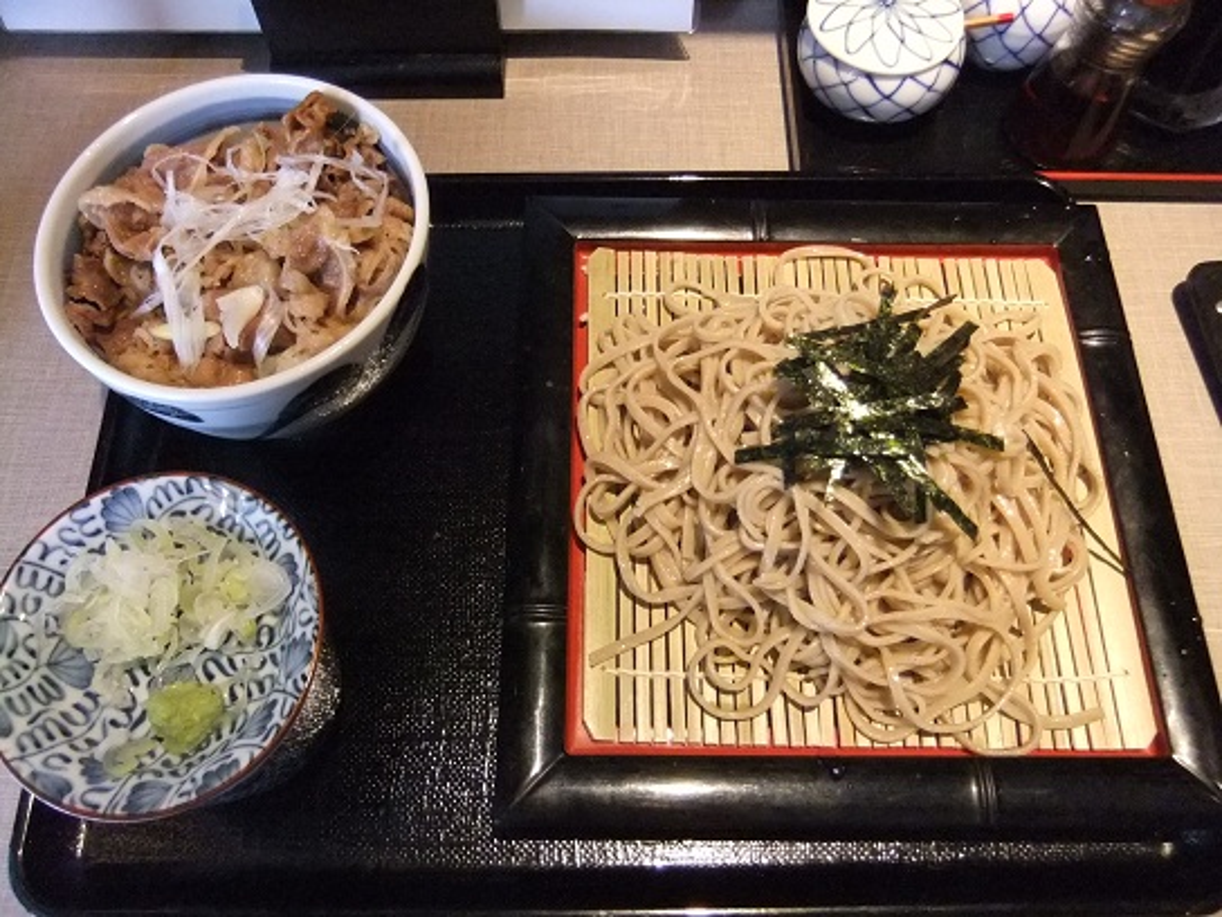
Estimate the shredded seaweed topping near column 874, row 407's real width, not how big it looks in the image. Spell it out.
three inches
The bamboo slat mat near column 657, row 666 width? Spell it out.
seven inches
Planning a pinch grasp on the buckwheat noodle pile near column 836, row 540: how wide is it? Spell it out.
six inches
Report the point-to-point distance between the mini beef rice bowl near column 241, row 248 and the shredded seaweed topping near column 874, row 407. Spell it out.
nine inches
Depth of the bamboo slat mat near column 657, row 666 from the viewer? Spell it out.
nineteen inches
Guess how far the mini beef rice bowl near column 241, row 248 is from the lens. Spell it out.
nineteen inches
